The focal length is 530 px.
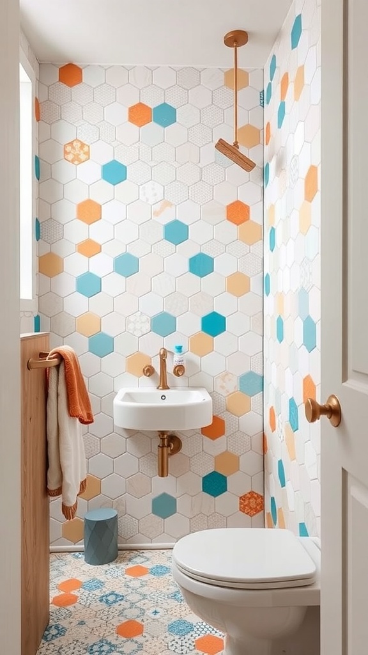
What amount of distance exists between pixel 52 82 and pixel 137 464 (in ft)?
6.58

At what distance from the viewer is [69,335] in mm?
2721

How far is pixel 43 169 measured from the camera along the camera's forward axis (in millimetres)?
2691

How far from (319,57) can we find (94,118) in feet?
4.30

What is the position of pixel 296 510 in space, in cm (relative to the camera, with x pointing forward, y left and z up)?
(210, -45, -73)

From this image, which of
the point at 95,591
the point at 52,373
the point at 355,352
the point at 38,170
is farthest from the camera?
the point at 38,170

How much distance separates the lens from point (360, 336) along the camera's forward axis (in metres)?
0.90

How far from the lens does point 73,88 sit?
8.84 ft

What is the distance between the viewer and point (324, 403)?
1.09m

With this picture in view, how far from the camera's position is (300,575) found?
1469 millimetres

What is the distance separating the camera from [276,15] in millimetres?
2240

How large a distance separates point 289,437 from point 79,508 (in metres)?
1.19

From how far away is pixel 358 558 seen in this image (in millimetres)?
907

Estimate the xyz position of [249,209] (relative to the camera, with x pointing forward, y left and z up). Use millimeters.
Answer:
(2734, -340, 613)

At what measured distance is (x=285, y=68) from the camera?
2.26 m

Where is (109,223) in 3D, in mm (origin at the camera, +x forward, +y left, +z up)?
(2717, 384, 536)

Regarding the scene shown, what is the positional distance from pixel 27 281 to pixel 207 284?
91cm

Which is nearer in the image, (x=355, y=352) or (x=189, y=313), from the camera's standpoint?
(x=355, y=352)

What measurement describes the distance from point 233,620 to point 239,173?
205 centimetres

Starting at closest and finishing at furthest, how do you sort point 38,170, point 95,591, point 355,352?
point 355,352
point 95,591
point 38,170

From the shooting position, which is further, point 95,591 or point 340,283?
point 95,591

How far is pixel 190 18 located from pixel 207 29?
124 mm

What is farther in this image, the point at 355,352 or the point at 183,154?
the point at 183,154
